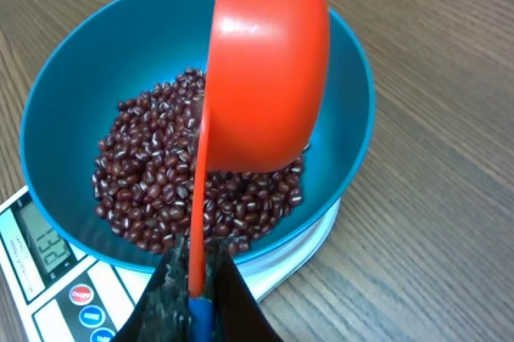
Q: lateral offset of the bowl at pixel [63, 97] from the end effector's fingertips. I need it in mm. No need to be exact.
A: Left by 80 mm
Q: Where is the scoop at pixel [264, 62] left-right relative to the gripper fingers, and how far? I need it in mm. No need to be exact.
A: Right by 15 mm
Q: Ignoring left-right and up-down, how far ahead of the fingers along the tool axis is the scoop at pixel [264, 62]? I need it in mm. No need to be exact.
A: Roughly 24 mm
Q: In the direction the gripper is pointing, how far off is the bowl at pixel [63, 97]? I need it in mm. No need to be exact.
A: Roughly 133 mm
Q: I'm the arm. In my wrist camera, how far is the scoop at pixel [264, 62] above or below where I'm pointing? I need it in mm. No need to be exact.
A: Up by 43 mm
